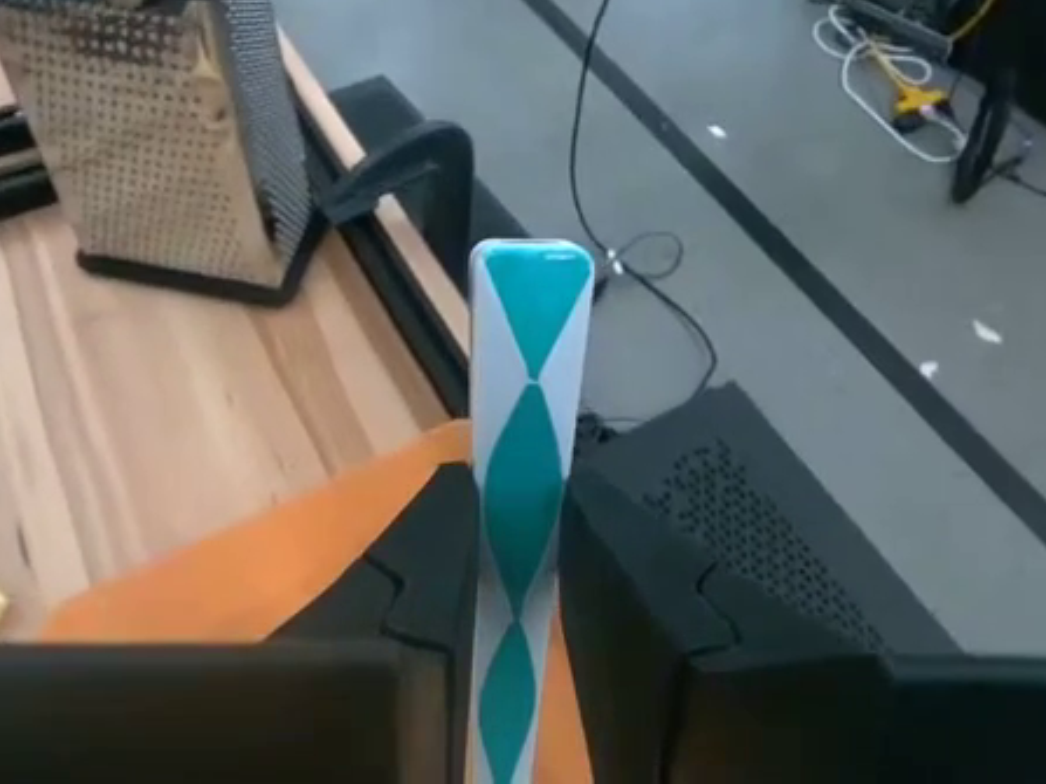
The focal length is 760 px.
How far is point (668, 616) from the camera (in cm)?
6.5
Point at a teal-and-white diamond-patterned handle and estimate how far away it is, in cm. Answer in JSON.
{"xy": [527, 272], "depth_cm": 8.9}
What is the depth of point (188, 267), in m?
0.41
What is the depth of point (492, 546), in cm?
9.8
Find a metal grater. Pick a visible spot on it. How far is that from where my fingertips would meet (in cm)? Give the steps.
Where the fingertips would meet: at (531, 496), depth ~ 10.9 cm
Metal grater: at (127, 24), depth ~ 30.1 cm
Ahead = object depth - fingertip depth = 30.1 - 10.9 = 19.2 cm
Right of the fingertips ~ -14.2 cm
Down from the fingertips ~ -15.5 cm
Total distance = sqrt(ahead**2 + right**2 + down**2) = sqrt(19.2**2 + (-14.2)**2 + (-15.5)**2) = 28.5 cm
